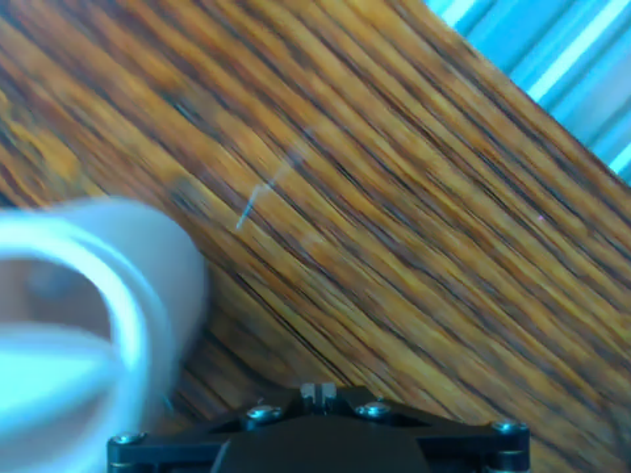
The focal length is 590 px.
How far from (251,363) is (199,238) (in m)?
0.099

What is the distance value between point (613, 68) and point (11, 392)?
1.328ft

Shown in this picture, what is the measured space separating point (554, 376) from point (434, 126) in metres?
0.205

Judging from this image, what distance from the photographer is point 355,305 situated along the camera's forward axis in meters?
0.427

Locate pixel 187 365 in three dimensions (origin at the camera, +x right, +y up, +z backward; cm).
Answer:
(-9.3, -9.4, -43.4)

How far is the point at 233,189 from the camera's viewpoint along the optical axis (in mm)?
412

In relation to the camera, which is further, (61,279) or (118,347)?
(61,279)

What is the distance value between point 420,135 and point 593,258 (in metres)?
0.154

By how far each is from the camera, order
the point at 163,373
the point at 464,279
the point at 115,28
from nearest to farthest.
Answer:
1. the point at 163,373
2. the point at 115,28
3. the point at 464,279

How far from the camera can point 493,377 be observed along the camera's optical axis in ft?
1.435

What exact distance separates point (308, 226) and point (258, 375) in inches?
4.56

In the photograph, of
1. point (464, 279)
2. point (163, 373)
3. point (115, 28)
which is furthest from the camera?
point (464, 279)

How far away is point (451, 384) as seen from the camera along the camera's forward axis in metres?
0.438

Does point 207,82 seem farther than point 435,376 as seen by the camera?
No

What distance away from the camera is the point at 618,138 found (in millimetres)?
409

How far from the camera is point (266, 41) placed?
39.6cm

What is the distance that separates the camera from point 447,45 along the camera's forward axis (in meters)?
0.397

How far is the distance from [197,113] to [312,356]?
0.190 meters

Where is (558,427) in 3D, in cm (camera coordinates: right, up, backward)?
(18.2, -14.3, -44.5)

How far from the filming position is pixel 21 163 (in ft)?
1.340

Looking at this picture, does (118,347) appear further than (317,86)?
No

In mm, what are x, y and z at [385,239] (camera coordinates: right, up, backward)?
(50, -2, -419)

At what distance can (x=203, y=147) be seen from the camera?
407 mm
